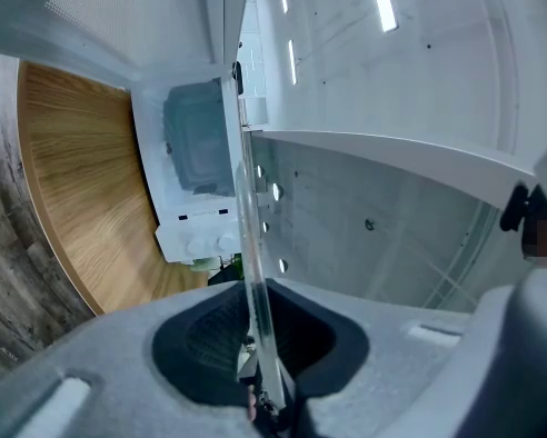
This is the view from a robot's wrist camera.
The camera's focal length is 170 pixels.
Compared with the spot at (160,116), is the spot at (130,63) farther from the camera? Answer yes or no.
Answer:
No.
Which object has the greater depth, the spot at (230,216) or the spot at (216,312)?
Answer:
The spot at (230,216).
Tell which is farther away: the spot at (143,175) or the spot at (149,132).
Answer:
The spot at (143,175).
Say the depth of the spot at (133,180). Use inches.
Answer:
Approx. 11.6 inches.
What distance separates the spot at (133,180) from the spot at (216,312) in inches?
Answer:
Approx. 15.0 inches.
